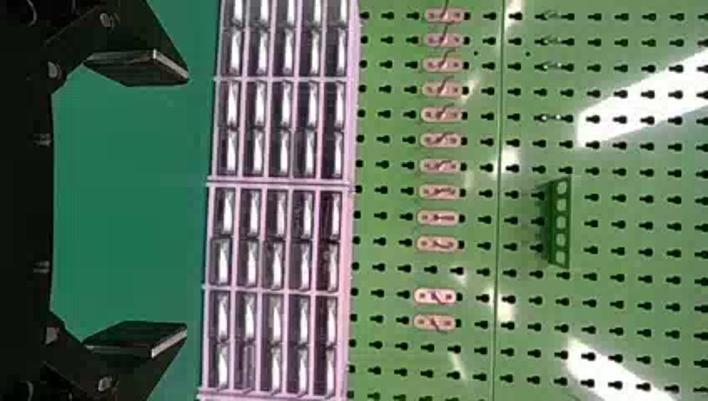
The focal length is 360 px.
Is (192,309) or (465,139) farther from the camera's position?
(465,139)

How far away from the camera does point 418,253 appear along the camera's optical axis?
0.695 m

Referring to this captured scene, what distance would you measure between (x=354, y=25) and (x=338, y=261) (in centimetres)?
40.0

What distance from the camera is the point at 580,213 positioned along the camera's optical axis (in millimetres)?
672

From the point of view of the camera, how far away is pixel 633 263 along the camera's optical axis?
2.186 feet

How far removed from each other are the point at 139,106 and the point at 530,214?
2.145 ft

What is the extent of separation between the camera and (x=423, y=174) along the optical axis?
699 mm

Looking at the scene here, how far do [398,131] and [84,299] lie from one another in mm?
552

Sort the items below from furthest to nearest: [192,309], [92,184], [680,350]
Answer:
1. [680,350]
2. [192,309]
3. [92,184]

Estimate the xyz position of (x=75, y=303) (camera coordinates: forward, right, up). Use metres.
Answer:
(0.327, -0.257, -0.091)

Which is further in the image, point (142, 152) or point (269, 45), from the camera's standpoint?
point (269, 45)

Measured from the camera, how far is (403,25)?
0.711 meters

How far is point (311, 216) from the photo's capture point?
55.0 cm

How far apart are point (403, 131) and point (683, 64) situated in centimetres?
54.0

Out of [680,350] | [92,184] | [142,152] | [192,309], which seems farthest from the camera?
[680,350]

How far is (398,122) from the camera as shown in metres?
0.706

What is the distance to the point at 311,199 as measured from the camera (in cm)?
55.3

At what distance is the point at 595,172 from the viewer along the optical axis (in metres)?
0.686

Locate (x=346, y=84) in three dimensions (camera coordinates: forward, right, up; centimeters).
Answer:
(56.0, -1.4, 18.6)

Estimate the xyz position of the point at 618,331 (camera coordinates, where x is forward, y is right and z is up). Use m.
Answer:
(0.674, 0.497, -0.242)

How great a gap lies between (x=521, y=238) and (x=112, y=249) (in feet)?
2.125

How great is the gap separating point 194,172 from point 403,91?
1.357 feet

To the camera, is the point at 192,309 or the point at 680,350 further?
the point at 680,350
